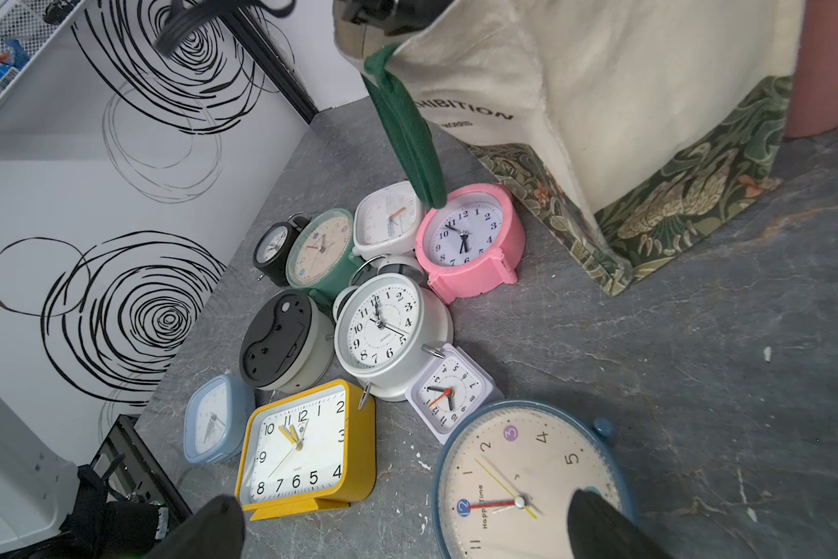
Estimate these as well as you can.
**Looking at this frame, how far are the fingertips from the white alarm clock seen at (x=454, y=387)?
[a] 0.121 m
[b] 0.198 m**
b

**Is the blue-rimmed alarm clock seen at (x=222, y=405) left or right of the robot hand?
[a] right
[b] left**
b

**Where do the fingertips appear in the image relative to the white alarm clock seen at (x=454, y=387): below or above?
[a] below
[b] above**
a

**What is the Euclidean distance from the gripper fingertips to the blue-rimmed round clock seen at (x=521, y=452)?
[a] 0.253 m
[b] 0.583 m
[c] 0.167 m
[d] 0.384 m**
c

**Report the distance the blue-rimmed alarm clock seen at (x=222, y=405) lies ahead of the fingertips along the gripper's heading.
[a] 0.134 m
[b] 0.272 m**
b

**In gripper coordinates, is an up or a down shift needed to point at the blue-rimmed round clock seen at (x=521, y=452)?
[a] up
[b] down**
b

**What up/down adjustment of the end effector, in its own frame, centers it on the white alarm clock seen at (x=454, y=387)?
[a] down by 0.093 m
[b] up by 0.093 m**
a

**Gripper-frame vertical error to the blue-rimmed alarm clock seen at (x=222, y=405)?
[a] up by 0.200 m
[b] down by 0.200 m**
b

